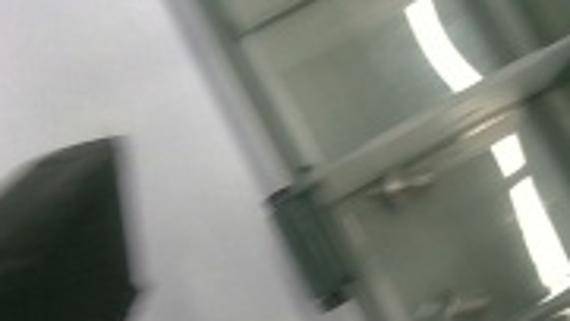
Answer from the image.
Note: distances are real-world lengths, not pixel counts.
* **Euclidean distance the point at (174, 278) to the point at (546, 146):** 96 millimeters
* **distance from camera to the point at (114, 83):** 180 millimeters
* **the point at (546, 146) distance to camera:** 161 millimeters
